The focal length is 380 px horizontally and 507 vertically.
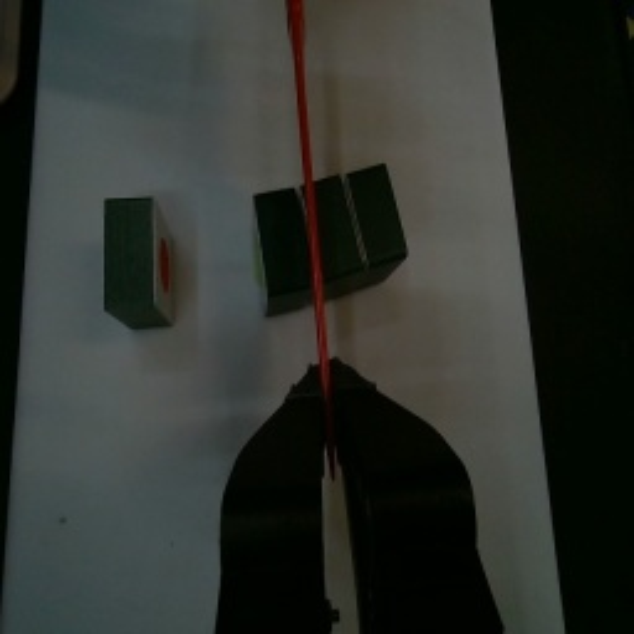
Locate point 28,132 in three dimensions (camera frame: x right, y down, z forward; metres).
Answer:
(-0.132, -0.066, 0.173)

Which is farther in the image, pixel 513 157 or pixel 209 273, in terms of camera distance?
pixel 513 157

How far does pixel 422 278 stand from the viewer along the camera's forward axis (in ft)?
0.618

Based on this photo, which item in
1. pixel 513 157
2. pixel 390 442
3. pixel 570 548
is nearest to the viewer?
pixel 390 442

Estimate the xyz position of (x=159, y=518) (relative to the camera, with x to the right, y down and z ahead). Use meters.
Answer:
(-0.066, 0.061, 0.160)

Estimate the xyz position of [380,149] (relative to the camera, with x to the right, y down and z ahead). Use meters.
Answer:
(0.032, -0.066, 0.194)

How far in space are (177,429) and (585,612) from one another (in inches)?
7.84

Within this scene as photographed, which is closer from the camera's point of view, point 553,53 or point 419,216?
point 419,216

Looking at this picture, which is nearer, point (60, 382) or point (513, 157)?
point (60, 382)

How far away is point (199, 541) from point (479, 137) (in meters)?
0.202

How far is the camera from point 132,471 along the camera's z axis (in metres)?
0.160

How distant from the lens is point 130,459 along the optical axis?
0.528 feet

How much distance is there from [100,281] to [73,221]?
2.4cm

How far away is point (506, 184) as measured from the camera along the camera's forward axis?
0.201 meters

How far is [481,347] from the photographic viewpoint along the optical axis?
7.40 inches

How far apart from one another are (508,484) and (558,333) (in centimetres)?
6.4

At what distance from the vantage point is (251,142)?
0.185 m

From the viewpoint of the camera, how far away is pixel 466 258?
19.3 centimetres

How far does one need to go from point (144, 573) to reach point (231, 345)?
0.079 meters

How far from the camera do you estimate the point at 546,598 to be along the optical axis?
17.6 centimetres

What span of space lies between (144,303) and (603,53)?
0.879ft

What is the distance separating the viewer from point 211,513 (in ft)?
0.532

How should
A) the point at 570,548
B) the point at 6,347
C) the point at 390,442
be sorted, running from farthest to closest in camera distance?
the point at 570,548, the point at 6,347, the point at 390,442
